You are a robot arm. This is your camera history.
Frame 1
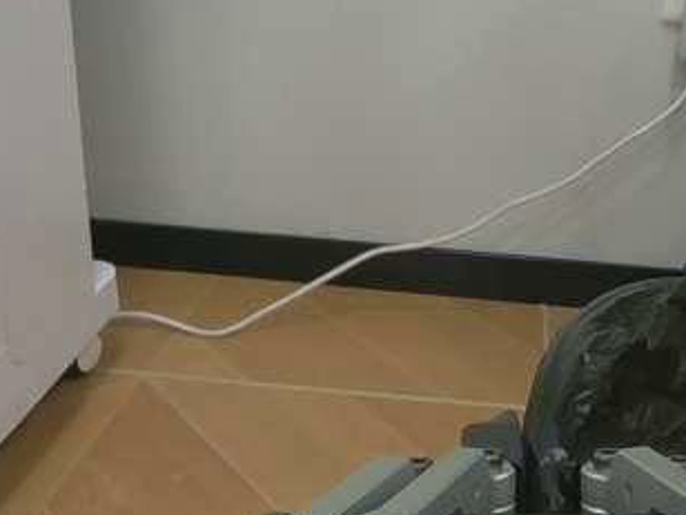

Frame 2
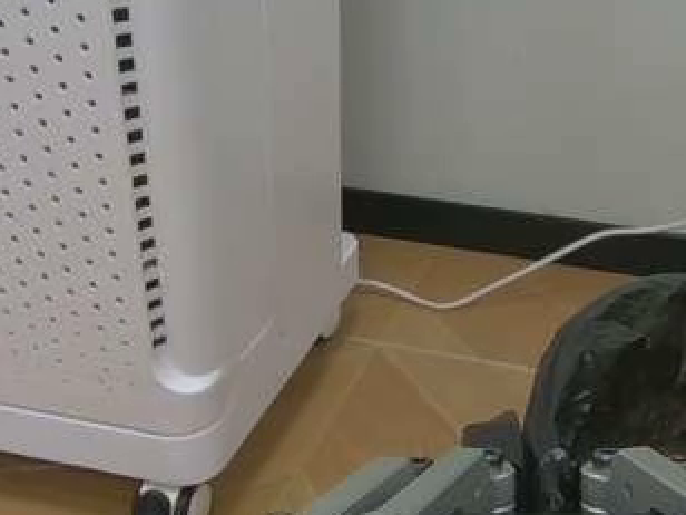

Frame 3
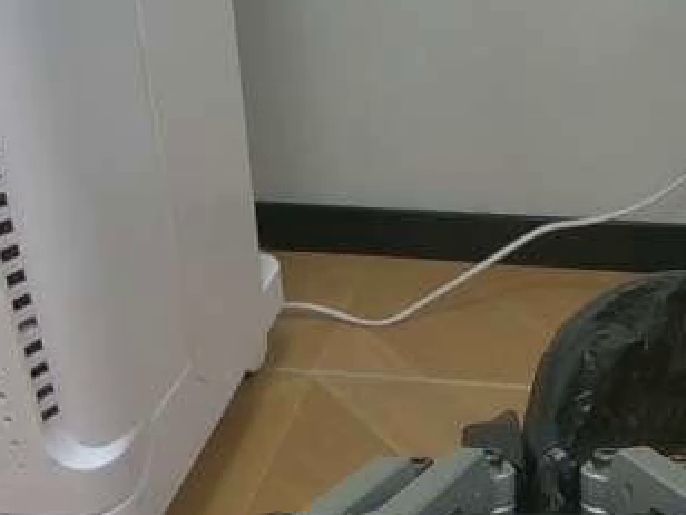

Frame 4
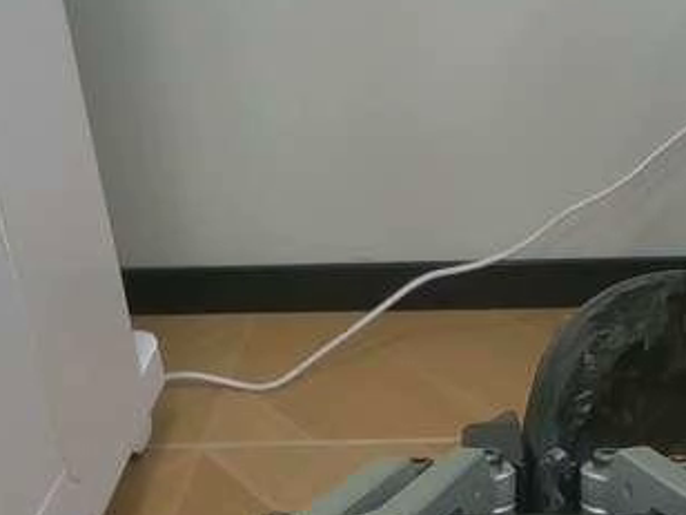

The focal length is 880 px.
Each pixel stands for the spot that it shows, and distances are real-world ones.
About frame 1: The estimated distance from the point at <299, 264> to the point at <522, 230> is 27.2 cm.
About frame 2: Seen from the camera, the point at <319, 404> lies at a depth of 80.6 cm.
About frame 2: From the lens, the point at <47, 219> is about 56.6 cm away.
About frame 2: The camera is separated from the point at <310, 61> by 69.2 cm.
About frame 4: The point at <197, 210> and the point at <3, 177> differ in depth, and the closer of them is the point at <3, 177>.
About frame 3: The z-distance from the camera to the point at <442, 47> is 89.4 cm.
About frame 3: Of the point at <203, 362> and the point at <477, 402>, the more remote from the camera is the point at <477, 402>.
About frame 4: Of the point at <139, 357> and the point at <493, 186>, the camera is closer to the point at <139, 357>.
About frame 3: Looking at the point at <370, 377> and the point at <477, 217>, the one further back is the point at <477, 217>.
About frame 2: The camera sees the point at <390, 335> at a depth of 90.5 cm.
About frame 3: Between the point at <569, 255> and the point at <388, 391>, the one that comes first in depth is the point at <388, 391>.
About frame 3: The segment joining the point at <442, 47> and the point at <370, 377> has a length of 34.4 cm.
